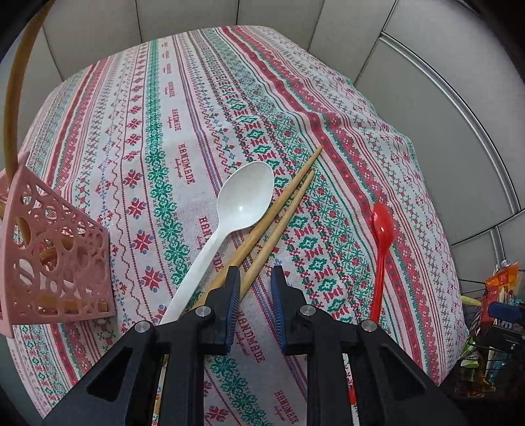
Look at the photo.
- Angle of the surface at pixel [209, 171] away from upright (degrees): 90
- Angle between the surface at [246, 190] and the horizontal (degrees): 14
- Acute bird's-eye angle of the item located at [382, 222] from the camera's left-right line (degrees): 81
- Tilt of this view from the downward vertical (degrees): 23
